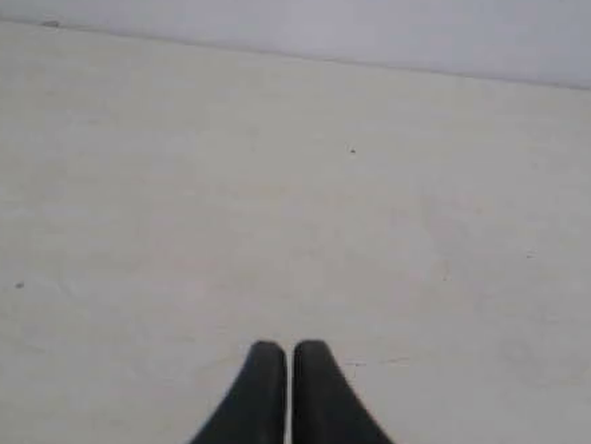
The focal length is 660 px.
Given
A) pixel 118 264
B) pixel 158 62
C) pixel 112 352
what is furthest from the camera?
pixel 158 62

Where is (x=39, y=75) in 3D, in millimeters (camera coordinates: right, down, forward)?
(-217, -125, 563)

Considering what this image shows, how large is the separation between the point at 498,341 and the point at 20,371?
10.27 inches

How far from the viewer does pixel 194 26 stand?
0.644m

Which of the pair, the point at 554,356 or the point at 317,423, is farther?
the point at 554,356

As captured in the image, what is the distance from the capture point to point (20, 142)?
48.2 cm

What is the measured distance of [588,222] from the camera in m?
0.498

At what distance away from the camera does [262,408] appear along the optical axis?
9.1 cm

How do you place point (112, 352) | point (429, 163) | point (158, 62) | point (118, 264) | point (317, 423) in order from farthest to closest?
point (158, 62) → point (429, 163) → point (118, 264) → point (112, 352) → point (317, 423)

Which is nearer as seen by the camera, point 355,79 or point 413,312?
point 413,312

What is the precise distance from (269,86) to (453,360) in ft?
1.076

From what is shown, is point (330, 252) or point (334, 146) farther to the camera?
point (334, 146)

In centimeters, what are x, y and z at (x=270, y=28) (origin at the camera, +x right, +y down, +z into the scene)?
(-2.4, -19.0, 64.4)

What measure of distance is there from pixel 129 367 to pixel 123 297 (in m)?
0.050

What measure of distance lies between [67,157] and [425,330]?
0.911 feet

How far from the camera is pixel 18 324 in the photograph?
35.1cm

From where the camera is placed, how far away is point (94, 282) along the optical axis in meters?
0.382

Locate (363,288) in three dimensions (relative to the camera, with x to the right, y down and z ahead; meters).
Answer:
(0.042, 0.041, 0.408)

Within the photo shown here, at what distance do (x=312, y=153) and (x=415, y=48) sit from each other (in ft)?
0.684

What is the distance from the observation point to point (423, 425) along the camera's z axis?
337 millimetres

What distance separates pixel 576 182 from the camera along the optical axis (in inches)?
21.31

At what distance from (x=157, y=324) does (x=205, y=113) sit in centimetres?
23.7

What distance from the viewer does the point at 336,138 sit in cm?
54.7
